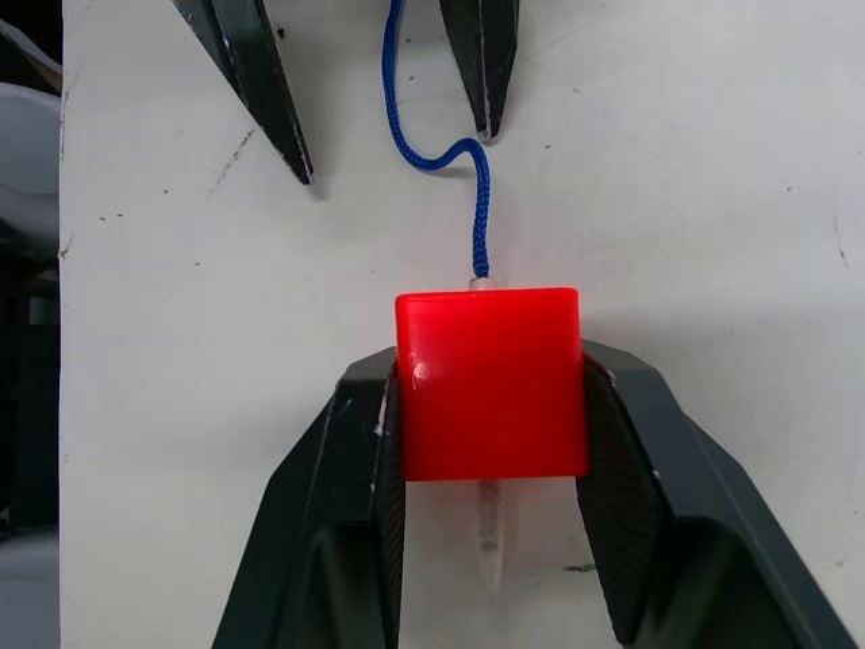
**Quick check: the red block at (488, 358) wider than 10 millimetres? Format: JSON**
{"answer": true}

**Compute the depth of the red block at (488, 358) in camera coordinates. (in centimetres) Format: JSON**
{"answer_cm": 8.2}

